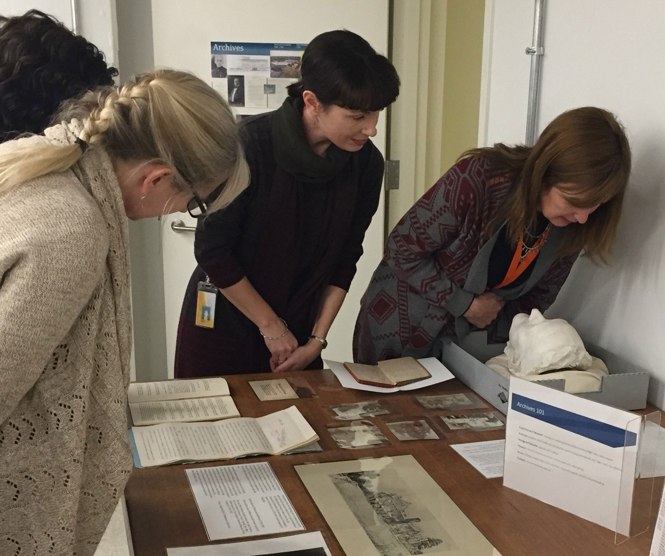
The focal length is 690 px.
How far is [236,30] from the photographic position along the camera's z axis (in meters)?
2.59

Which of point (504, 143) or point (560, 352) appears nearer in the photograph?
point (560, 352)

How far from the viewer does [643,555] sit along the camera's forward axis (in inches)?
39.4

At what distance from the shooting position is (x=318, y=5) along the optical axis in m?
2.63

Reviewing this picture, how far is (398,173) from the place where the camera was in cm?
290

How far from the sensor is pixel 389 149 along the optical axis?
289 cm

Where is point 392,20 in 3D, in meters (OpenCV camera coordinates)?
(0.24, -1.04, 2.79)

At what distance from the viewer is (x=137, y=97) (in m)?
0.93

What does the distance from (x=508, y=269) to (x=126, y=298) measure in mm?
1010

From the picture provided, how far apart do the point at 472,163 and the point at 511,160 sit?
87 mm

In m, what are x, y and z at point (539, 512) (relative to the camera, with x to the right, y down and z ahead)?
(0.33, 0.37, 1.10)

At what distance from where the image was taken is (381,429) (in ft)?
4.51

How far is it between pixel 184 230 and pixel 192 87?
1771 mm

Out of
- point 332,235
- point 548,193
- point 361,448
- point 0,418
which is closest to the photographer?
point 0,418

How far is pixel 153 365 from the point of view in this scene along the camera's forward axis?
9.34ft

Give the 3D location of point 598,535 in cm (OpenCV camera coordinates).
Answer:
(40, 39, 105)

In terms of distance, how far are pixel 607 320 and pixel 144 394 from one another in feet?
3.62

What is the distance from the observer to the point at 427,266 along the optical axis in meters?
1.68

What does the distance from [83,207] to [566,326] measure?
3.57 ft

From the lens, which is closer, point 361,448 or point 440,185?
point 361,448

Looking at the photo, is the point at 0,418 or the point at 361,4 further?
the point at 361,4

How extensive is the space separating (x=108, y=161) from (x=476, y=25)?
241 cm

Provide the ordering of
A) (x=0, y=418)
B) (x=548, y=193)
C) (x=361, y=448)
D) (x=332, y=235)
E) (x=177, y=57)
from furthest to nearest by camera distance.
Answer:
(x=177, y=57)
(x=332, y=235)
(x=548, y=193)
(x=361, y=448)
(x=0, y=418)
